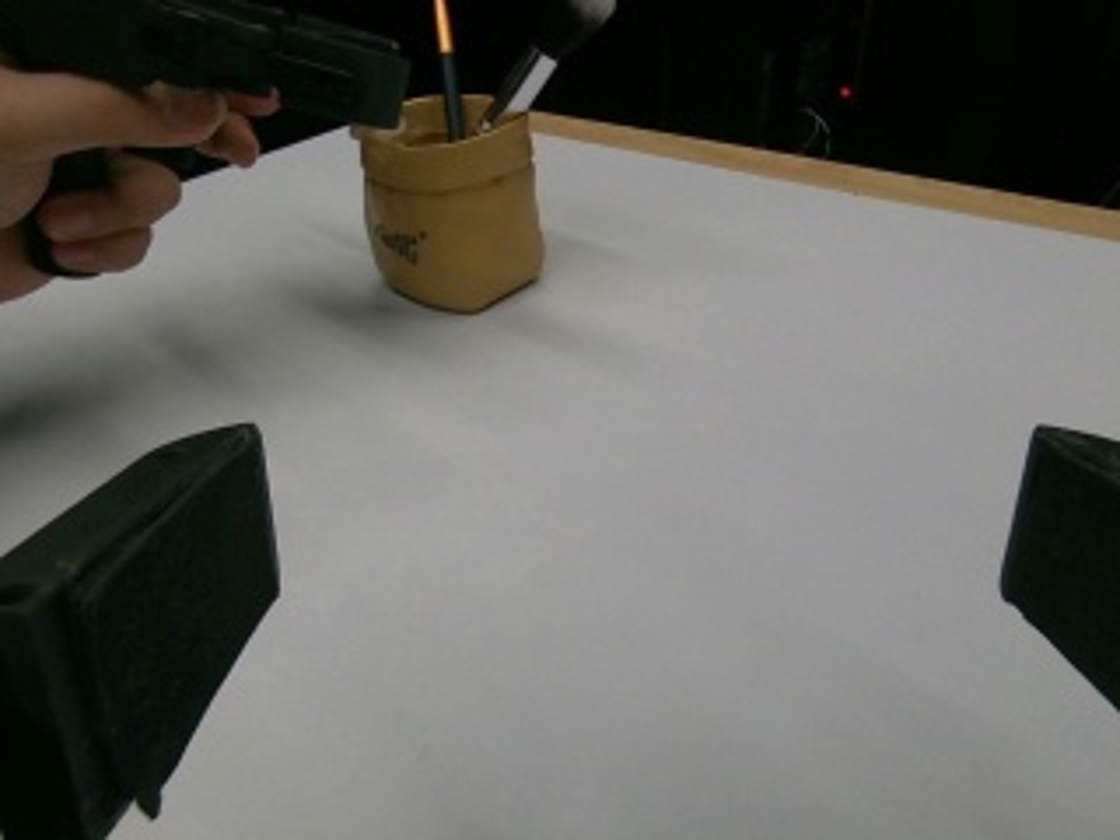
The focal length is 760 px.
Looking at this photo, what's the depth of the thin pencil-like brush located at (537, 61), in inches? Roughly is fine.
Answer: around 12 inches
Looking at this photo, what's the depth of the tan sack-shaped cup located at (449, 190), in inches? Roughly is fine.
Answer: around 12 inches
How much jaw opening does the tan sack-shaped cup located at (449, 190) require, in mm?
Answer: around 77 millimeters
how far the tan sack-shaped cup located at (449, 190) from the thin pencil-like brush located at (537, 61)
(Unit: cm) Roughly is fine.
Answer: around 6 centimeters
